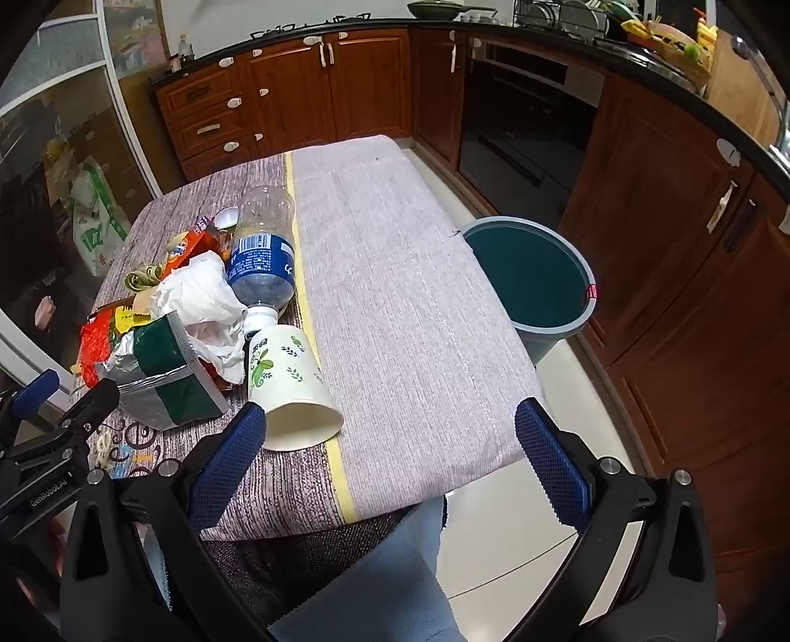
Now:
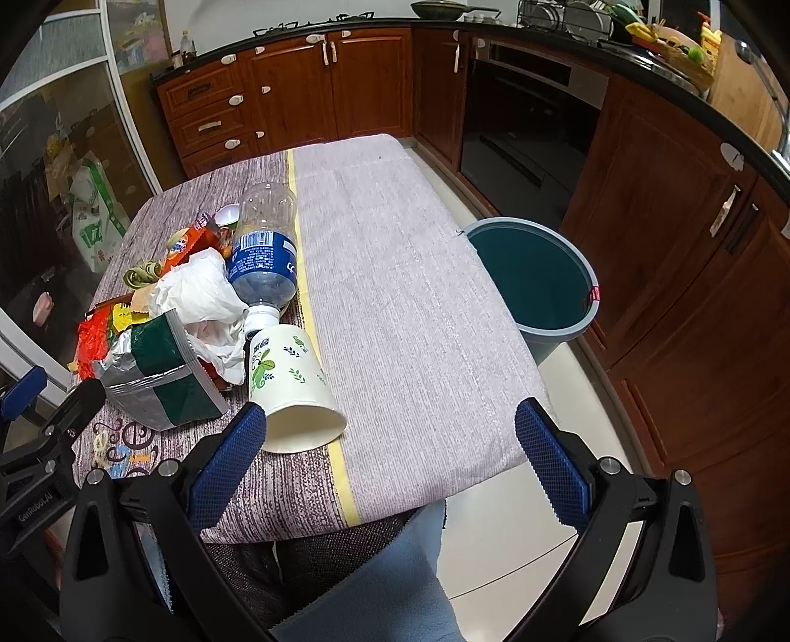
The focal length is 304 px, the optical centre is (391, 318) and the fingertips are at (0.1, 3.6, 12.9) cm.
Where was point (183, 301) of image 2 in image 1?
[184, 303]
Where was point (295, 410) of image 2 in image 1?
[293, 407]
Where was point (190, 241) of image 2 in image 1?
[190, 245]
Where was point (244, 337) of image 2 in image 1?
[243, 337]
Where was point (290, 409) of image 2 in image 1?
[288, 406]
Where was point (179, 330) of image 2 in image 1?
[180, 331]
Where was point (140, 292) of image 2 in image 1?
[142, 294]
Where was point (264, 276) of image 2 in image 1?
[262, 278]
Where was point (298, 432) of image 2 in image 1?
[297, 430]
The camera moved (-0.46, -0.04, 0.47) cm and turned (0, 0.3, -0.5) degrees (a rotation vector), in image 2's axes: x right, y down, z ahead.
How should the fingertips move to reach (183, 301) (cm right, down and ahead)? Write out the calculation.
Match in image 1: (184, 303)
Lens distortion: too large to triangulate
Depth ≈ 18.4 cm
Right of the camera ≈ -15.1 cm
Down from the camera ≈ -1.3 cm
From the fingertips = (right, down, depth) - fingertips = (-15.1, -1.3, 18.4) - (0.1, 3.6, 12.9) = (-15.2, -4.9, 5.5) cm
Between the fingers? no
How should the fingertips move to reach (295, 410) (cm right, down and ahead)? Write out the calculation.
Match in image 1: (293, 407)
Lens distortion: small
Without the rotation = (293, 407) rotated by (0, -0.3, 0.5) degrees = (290, 406)
Shift in x = 290 - 295 = -5 px, too small to triangulate
Depth ≈ 17.1 cm
Right of the camera ≈ -5.8 cm
Down from the camera ≈ 5.5 cm
From the fingertips = (right, down, depth) - fingertips = (-5.8, 5.5, 17.1) - (0.1, 3.6, 12.9) = (-5.9, 1.9, 4.2) cm
Between the fingers? no
